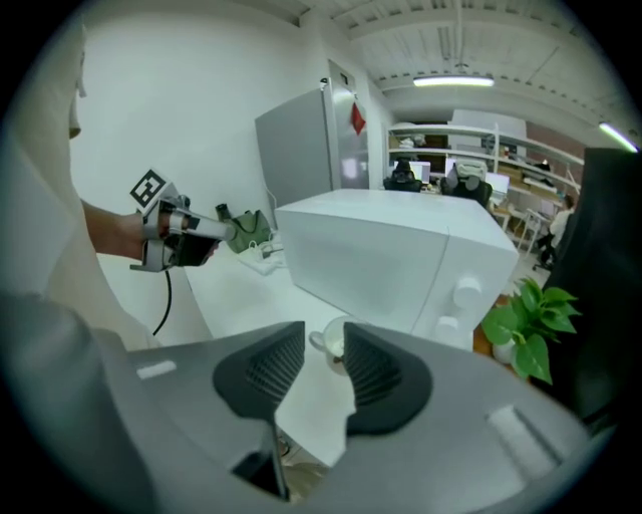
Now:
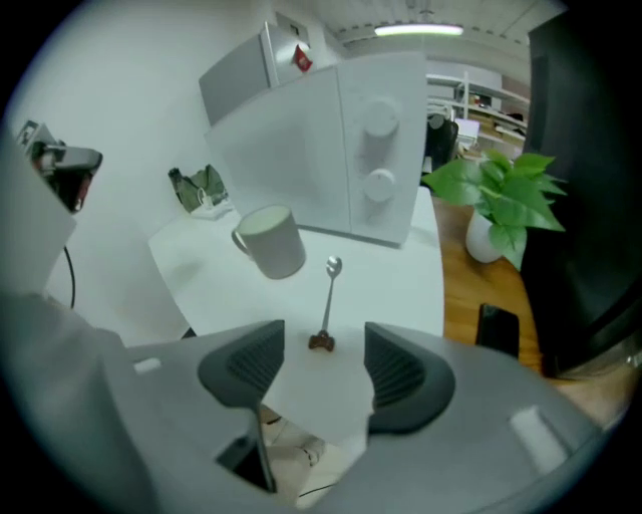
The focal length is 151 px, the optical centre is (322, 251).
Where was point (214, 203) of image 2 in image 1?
[264, 255]
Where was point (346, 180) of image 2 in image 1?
[420, 313]
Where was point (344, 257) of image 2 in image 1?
hidden
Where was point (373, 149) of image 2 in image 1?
[451, 306]
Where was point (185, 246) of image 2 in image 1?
[234, 300]
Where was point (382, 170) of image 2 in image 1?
[452, 318]
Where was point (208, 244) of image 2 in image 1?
[263, 310]
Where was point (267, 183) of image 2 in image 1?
[340, 282]
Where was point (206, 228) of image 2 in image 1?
[256, 284]
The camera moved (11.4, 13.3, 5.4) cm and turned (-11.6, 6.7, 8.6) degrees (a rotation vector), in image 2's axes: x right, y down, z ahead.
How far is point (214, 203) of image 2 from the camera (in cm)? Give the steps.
In image 1: (264, 255)
Lens distortion: too large to triangulate
Depth ≈ 49.9 cm
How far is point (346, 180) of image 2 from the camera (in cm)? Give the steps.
In image 1: (420, 313)
Lens distortion: too large to triangulate
Depth ≈ 19.8 cm
